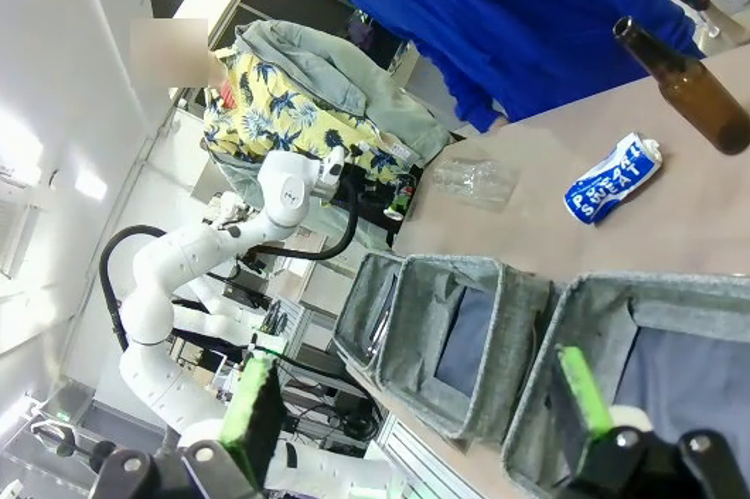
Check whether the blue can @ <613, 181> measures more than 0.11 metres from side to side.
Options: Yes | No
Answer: No
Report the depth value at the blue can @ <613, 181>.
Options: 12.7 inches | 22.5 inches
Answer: 22.5 inches
